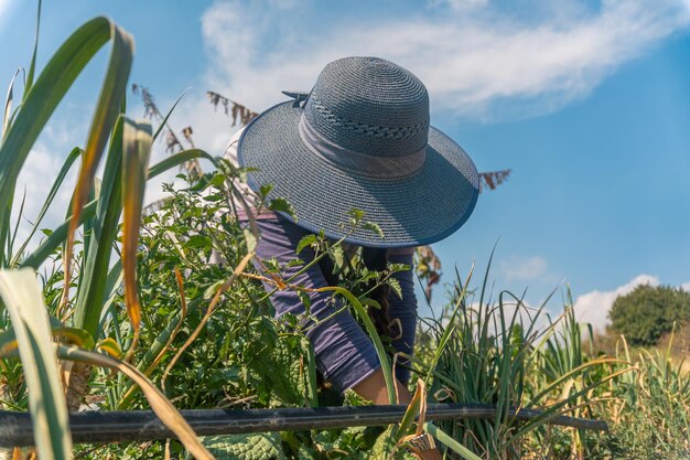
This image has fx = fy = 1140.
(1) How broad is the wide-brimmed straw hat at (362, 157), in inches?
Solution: 14.4 inches
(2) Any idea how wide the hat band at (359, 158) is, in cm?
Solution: That'd be about 3.2 centimetres.
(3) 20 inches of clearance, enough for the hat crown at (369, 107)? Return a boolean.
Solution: True
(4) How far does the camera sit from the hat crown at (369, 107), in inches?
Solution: The hat crown at (369, 107) sits about 69.3 inches away.
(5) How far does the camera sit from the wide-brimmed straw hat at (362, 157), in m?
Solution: 1.771 metres or so.
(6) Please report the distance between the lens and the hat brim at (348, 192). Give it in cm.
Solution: It's about 175.4 centimetres away.
